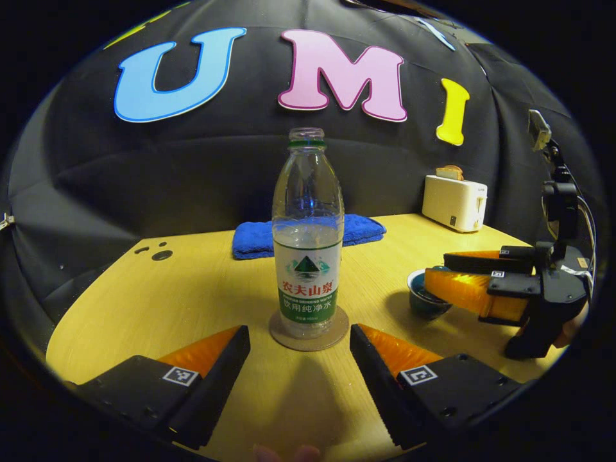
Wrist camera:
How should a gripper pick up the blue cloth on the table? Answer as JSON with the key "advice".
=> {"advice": "Pinch a fold or edge of the cloth and lift it slowly, without dragging it into nearby objects."}
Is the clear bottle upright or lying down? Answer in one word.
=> Upright
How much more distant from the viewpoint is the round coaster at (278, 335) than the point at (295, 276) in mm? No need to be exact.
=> 35
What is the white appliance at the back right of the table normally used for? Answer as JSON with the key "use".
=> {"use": "toasting slices of bread"}
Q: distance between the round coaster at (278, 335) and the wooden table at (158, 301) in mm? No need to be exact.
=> 202
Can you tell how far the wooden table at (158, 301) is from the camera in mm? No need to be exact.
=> 239
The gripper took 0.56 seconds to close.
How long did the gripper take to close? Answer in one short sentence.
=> The gripper took 0.56 seconds to close.
